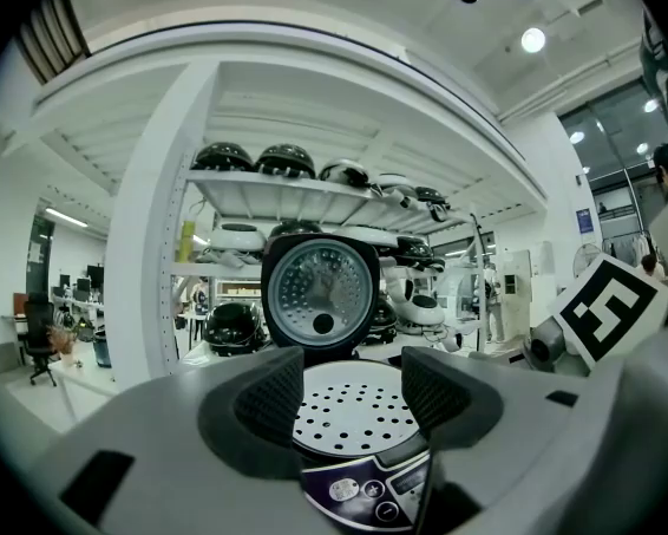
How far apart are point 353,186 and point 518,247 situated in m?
4.255

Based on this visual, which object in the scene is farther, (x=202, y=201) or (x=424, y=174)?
(x=424, y=174)

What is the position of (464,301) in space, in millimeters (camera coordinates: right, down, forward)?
(3657, 1010, 4247)

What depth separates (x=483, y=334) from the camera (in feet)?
3.700

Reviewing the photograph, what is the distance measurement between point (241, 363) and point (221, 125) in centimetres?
225.3

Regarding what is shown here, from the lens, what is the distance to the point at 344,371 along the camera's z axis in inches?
13.66

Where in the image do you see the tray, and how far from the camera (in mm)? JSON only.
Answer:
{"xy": [357, 409], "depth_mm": 260}

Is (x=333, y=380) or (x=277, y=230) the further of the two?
(x=277, y=230)

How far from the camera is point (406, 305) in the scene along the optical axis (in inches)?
43.73

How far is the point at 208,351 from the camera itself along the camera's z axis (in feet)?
2.536

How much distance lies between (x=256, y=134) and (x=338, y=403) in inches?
88.33

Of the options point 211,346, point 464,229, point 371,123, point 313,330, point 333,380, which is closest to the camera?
point 333,380

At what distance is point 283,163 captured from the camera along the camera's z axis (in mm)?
734

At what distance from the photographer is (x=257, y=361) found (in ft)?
0.246

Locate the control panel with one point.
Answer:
(366,488)

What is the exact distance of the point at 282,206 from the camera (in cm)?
109.2

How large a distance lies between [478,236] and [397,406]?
58.64 inches

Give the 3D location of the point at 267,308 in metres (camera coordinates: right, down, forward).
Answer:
(-0.131, 0.081, 0.339)

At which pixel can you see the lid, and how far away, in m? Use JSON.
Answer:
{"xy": [319, 293], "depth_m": 0.385}

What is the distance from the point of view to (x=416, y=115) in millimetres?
1036
